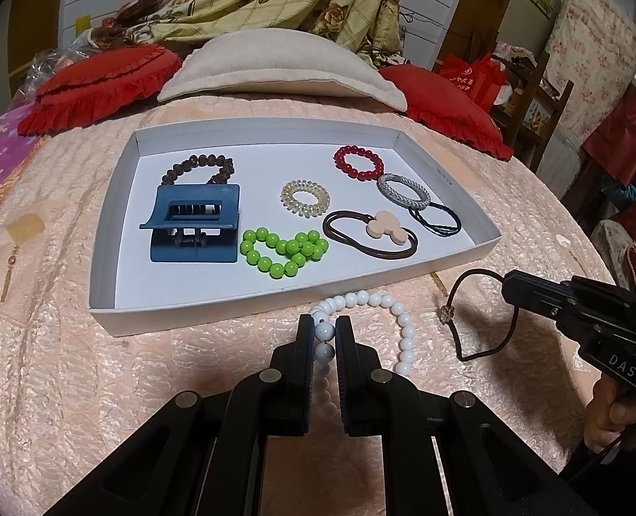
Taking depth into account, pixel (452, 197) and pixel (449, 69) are 1274 millimeters apart.
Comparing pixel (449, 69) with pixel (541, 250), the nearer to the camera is pixel (541, 250).
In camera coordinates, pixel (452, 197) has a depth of 283 millimeters.
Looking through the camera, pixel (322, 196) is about 234 millimeters away.
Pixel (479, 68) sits 875 millimeters from the camera.
